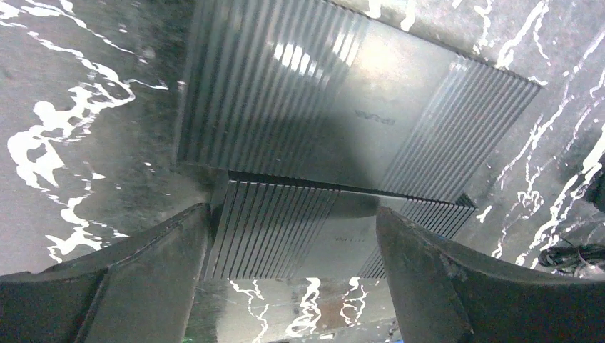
1. How far into the scene is the point at column 145, row 121, counting from the camera in millimetres?
126 mm
2. what depth is the point at column 457, row 157 at
In millimetres, please.
141 mm
3. distance from camera to the point at column 225, row 234 in millimetres?
139 mm
4. From the camera's point of view, is the point at column 422, row 22 more than 69 mm away? Yes or no?
yes
